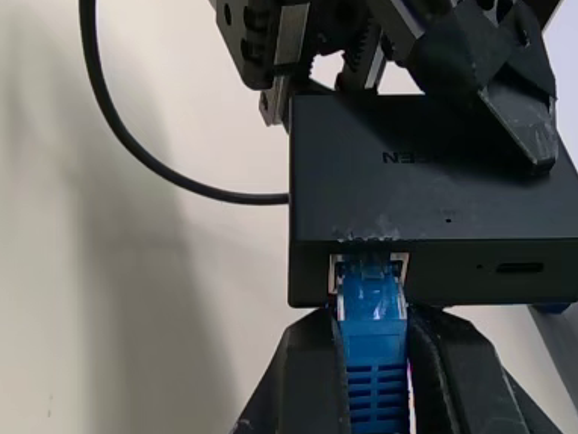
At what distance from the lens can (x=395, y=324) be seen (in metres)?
0.09

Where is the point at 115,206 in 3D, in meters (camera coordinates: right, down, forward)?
(-0.080, -0.004, 0.280)

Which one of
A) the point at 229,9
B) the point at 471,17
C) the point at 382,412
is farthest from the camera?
the point at 229,9

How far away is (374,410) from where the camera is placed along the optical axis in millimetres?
88

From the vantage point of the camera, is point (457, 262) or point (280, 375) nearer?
point (280, 375)

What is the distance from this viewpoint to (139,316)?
0.820 feet

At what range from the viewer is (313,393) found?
0.07 metres

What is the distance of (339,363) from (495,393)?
19 mm

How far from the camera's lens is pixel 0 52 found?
288 millimetres

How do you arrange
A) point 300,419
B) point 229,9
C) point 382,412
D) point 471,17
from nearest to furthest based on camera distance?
point 300,419 < point 382,412 < point 471,17 < point 229,9

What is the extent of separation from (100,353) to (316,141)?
150mm

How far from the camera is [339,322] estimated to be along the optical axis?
93 millimetres

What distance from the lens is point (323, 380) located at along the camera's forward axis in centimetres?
7.1

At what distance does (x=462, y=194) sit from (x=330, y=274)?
29mm

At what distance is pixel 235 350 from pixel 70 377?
0.284 ft

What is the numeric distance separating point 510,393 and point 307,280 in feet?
0.14

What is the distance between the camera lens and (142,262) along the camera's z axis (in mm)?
271

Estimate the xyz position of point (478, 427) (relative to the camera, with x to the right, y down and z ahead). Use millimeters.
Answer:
(21, 24, 64)

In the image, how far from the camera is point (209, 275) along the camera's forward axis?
29.7cm

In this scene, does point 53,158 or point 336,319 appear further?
point 53,158

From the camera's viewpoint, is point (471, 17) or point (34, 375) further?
point (34, 375)

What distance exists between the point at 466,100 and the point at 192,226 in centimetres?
21.2

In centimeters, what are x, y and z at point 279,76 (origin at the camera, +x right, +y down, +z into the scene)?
(-0.3, -3.8, 16.8)
